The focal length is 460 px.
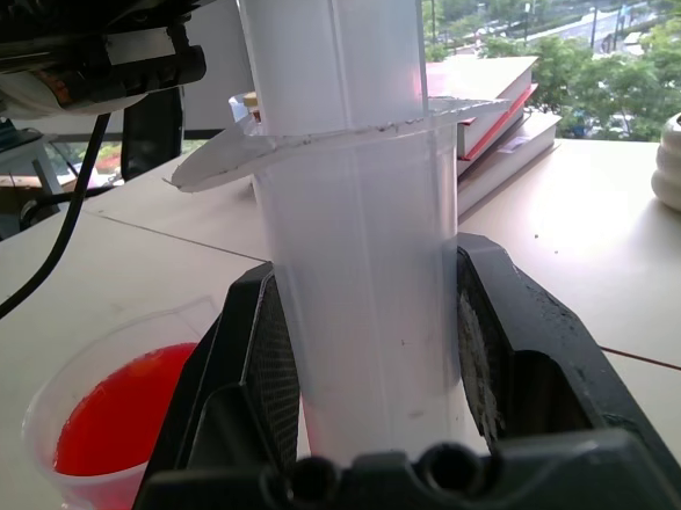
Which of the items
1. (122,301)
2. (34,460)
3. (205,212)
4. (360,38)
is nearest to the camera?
(360,38)

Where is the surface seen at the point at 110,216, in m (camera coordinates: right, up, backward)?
(-0.301, 0.051, -0.588)

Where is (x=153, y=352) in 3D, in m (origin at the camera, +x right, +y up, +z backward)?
(-0.094, -0.049, -0.228)

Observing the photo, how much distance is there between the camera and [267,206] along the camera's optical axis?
8.0 cm

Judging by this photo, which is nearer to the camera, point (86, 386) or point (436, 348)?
point (436, 348)

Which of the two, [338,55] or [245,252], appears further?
[245,252]

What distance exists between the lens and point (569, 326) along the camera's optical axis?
67 mm

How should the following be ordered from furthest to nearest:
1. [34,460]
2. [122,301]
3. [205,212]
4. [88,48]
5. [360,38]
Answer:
[205,212] → [122,301] → [34,460] → [88,48] → [360,38]

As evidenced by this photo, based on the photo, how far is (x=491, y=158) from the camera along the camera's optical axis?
0.508 metres

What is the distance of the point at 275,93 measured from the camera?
0.074 m

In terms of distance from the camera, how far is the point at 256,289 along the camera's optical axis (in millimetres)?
86

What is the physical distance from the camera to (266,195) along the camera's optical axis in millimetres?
79

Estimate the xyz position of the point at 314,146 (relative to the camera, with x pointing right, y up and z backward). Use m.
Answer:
(-0.004, 0.017, -0.071)

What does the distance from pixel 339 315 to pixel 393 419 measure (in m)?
0.026

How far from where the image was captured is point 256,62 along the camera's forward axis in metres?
0.075

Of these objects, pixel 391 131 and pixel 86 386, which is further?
pixel 86 386

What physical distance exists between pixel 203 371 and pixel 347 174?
0.122ft

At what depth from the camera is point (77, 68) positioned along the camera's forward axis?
0.103 metres

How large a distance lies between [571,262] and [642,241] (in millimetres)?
72

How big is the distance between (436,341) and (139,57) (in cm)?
9.7

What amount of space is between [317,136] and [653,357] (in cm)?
30.4

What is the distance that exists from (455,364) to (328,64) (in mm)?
60

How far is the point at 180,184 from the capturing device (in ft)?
0.286
